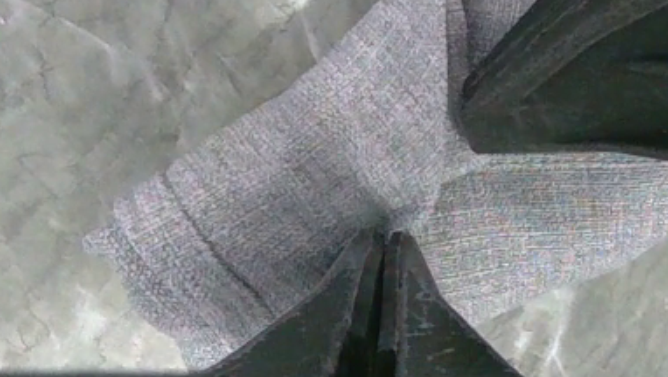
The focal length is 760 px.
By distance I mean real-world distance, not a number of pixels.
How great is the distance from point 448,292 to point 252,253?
48mm

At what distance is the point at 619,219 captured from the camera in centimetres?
16.4

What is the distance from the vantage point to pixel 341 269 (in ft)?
0.390

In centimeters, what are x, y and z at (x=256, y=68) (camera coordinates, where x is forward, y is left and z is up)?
(16.3, 1.6, 2.6)

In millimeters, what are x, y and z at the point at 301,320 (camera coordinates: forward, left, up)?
(98, 4, -17)

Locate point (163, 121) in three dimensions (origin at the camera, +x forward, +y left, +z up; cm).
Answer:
(16.3, 3.5, 1.4)

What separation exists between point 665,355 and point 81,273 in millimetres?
156

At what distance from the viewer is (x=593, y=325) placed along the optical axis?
0.200 metres

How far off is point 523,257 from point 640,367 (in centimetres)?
7.1

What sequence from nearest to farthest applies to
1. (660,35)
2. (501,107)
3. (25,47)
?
(660,35) < (501,107) < (25,47)

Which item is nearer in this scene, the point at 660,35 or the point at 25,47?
the point at 660,35

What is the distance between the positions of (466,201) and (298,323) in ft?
0.238

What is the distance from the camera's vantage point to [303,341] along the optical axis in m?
0.091

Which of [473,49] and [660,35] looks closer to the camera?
[660,35]

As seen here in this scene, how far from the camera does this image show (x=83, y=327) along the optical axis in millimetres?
173

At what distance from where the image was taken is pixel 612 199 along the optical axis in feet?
0.534

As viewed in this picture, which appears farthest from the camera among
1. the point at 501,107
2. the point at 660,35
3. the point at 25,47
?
the point at 25,47

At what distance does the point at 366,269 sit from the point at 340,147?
33 millimetres

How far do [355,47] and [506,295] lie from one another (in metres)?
0.068

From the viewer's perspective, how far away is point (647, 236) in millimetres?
171

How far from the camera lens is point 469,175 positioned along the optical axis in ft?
0.525

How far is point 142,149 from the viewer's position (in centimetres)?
16.4
